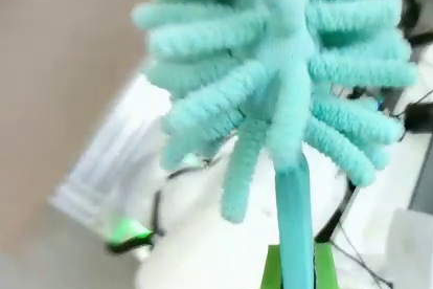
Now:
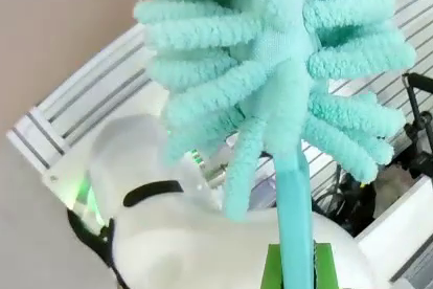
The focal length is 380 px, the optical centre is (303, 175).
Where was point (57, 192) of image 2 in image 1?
[103, 234]
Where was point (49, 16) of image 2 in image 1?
[73, 85]
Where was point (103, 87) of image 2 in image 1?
[117, 143]
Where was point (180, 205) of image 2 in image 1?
[196, 169]
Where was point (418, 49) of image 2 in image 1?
hidden
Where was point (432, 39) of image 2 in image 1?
hidden
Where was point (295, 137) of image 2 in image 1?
moved
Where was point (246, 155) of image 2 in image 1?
moved
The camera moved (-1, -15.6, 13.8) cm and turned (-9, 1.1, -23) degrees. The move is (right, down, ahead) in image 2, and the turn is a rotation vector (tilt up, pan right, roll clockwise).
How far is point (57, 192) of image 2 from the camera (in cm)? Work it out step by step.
Match in image 1: (103, 234)
Lens distortion: too large to triangulate
Depth by eye ≈ 44.4 cm
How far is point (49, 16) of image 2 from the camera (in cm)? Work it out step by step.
Match in image 1: (73, 85)
Lens distortion: too large to triangulate
Depth by eye ≈ 25.6 cm
